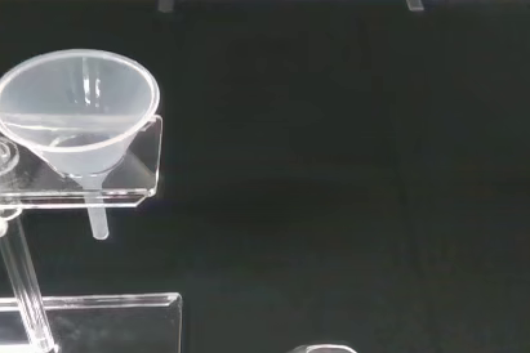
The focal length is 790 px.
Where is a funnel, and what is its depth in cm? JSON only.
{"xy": [75, 106], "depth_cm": 47.2}
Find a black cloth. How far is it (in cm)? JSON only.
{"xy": [450, 190], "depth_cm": 73.3}
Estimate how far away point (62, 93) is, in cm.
46.9
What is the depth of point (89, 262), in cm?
64.9
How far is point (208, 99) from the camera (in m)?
0.825
